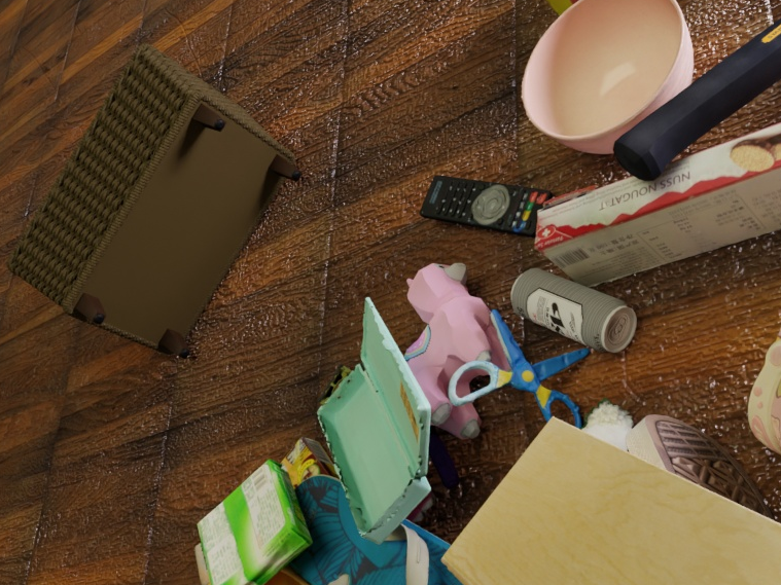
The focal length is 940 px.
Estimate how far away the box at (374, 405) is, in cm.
78.9
